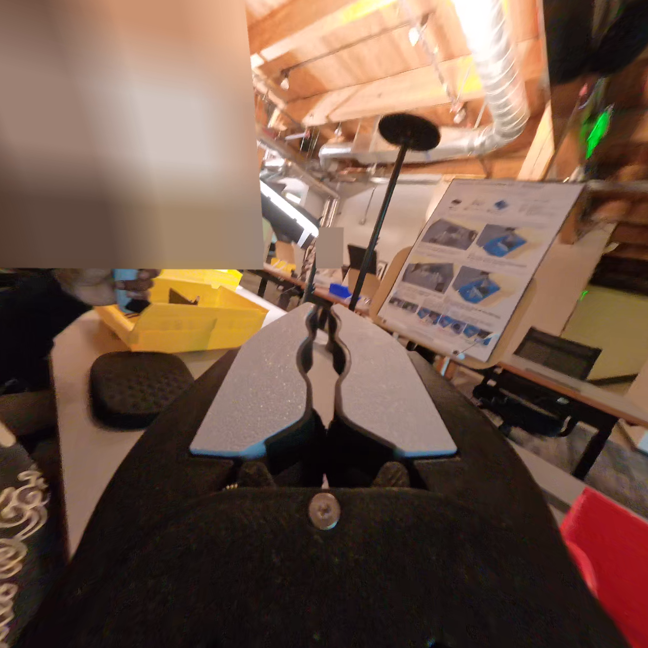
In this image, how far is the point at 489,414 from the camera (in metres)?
2.372

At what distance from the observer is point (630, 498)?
82.21 inches

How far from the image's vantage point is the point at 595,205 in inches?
185.87

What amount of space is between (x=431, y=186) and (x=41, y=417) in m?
5.842

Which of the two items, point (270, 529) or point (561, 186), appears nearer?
point (270, 529)

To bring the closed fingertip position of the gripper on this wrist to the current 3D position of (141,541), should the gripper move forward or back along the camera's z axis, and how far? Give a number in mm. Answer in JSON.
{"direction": "back", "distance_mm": 99}

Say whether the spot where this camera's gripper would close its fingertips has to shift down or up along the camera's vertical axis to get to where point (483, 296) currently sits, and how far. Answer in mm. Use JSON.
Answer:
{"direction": "up", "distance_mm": 53}

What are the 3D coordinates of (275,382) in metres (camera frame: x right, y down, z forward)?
(-0.015, 0.018, 0.082)

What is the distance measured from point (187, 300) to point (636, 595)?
2.600ft

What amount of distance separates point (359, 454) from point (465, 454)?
0.025 metres

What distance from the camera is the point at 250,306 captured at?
2.335 feet

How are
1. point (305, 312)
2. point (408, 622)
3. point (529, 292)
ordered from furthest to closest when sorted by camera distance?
1. point (529, 292)
2. point (305, 312)
3. point (408, 622)

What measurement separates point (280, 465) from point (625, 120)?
4854 mm

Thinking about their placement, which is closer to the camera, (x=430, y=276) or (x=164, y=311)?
(x=164, y=311)

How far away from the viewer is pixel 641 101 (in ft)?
9.039

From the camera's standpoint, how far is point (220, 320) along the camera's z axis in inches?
22.36

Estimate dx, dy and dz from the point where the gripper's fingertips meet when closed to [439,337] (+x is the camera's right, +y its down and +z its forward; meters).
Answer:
(0.270, 0.040, 0.489)

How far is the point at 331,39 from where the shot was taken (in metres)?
3.199

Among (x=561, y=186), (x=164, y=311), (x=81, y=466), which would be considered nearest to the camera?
(x=81, y=466)

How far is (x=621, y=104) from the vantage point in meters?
2.864

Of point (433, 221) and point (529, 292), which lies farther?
point (433, 221)

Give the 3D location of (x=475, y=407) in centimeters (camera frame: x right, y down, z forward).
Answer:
(4.2, 2.3, 7.6)

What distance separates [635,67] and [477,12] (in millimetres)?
2102

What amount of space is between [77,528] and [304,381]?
27.2 centimetres

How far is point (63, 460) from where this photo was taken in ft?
0.861

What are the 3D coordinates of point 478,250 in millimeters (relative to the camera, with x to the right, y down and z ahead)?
(366, -173, 644)

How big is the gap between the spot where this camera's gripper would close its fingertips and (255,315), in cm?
51.9
